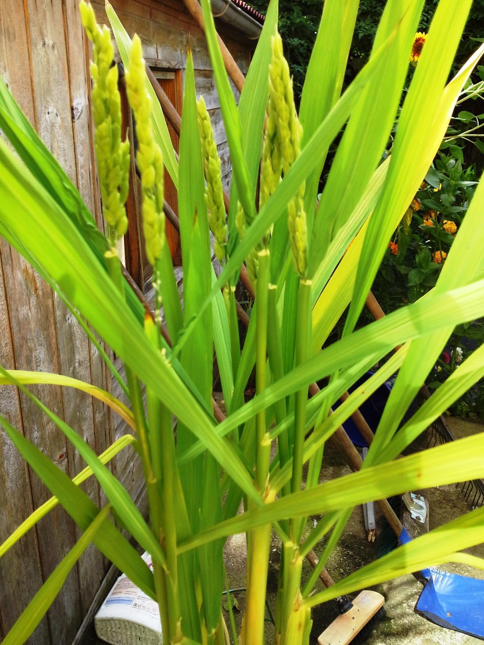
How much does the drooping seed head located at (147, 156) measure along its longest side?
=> Roughly 4.5 inches.
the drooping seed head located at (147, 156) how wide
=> Roughly 0.5 inches.
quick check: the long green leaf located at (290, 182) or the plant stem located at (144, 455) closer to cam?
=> The long green leaf.
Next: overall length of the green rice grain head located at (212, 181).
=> Roughly 4.1 inches.
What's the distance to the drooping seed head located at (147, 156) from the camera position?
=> Roughly 16.9 inches.
